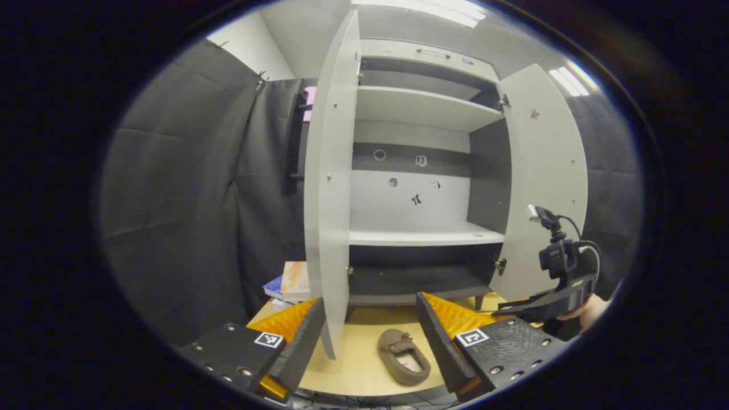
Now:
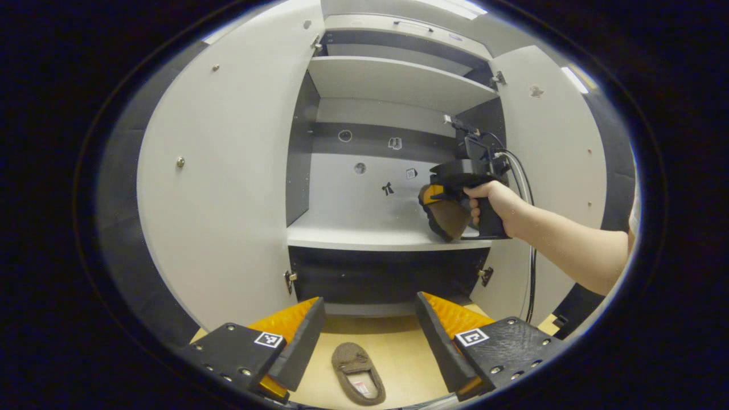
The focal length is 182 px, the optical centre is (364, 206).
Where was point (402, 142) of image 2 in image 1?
[427, 160]
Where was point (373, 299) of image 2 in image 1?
[409, 290]
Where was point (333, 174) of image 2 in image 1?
[371, 188]
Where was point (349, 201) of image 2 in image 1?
[386, 209]
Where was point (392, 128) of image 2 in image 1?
[417, 148]
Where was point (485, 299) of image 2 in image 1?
[502, 287]
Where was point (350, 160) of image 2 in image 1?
[385, 175]
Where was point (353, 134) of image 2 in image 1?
[386, 153]
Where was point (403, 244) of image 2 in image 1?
[437, 239]
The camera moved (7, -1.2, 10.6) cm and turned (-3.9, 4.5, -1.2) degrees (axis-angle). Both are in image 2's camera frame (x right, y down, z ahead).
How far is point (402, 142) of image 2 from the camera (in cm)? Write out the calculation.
Match in image 1: (427, 160)
Lens distortion: too large to triangulate
Estimated depth ≈ 51.8 cm
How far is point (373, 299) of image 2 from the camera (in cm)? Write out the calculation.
Match in image 1: (409, 290)
Lens distortion: too large to triangulate
Estimated depth ≈ 40.4 cm
